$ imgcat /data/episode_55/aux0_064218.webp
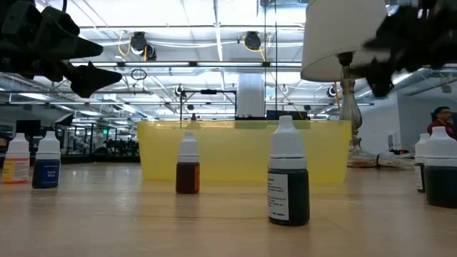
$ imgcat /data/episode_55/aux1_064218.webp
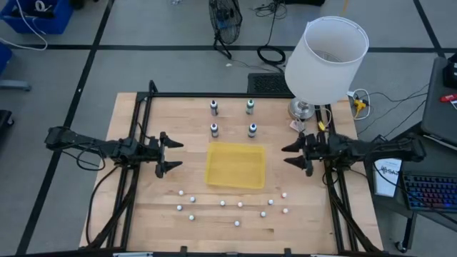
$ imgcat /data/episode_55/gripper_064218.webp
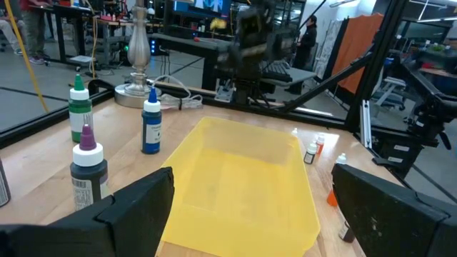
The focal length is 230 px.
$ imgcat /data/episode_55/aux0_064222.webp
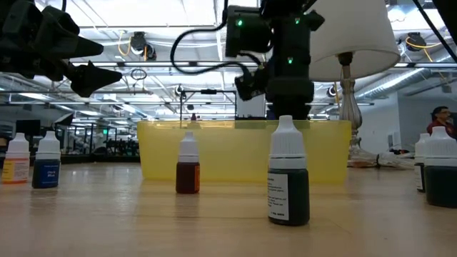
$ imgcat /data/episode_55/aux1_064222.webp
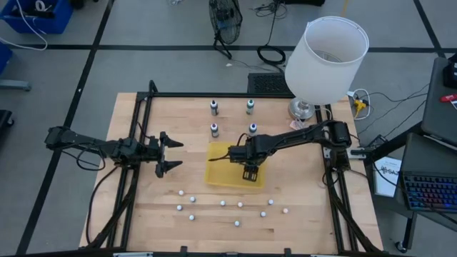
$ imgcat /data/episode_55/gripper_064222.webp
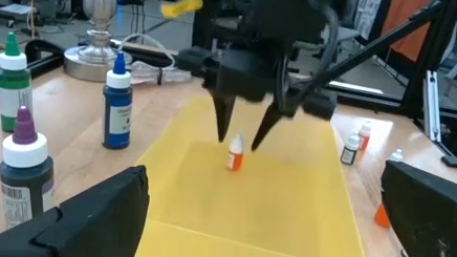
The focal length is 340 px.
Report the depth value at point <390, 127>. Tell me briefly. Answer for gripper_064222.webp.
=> The scene depth at point <390, 127> is 65.8 centimetres.
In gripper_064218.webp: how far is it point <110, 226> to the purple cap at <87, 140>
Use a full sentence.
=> The distance separating point <110, 226> and the purple cap at <87, 140> is roughly 20.1 centimetres.
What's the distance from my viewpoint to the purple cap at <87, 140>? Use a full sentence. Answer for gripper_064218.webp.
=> By my estimate, the purple cap at <87, 140> is 22.8 centimetres from the camera.
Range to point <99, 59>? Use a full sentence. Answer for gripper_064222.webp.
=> The distance between the camera and point <99, 59> comes out to 62.7 centimetres.
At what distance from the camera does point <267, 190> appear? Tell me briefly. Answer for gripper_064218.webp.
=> The depth of point <267, 190> is 38.0 centimetres.
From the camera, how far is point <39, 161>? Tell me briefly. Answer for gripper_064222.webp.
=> The distance between the lens and point <39, 161> is 23.9 centimetres.
